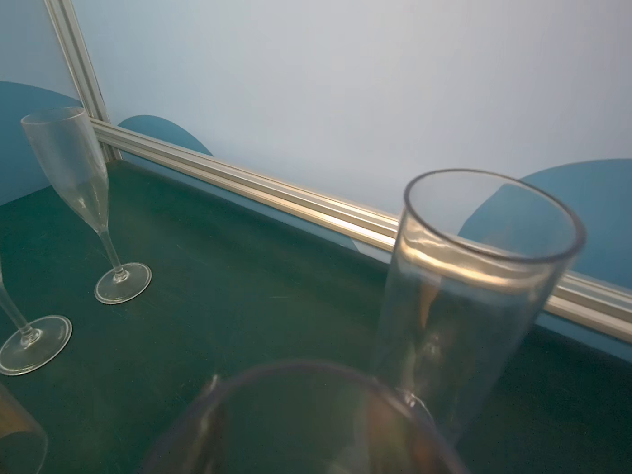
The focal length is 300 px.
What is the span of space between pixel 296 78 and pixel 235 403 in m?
0.355

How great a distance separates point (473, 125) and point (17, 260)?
2.039 ft

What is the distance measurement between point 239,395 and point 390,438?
276 mm

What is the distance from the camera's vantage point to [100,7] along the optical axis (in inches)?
19.76

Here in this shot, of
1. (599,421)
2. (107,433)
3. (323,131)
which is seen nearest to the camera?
(107,433)

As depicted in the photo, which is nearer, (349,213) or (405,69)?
(405,69)

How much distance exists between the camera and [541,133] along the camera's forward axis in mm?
291

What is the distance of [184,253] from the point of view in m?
0.440

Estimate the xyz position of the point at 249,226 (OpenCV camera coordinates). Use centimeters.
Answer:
(-11.2, -1.9, 49.6)

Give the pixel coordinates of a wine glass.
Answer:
(300,443)

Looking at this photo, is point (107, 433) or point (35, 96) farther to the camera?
point (35, 96)

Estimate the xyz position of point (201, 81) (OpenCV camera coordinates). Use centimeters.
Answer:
(-18.5, -23.5, 46.2)

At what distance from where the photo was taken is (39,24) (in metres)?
0.529

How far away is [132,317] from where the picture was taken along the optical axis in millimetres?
351

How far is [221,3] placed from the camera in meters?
0.378

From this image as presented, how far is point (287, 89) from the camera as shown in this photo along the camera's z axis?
39.5 centimetres

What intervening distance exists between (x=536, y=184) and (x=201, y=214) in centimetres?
46.5

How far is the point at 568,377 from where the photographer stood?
323mm
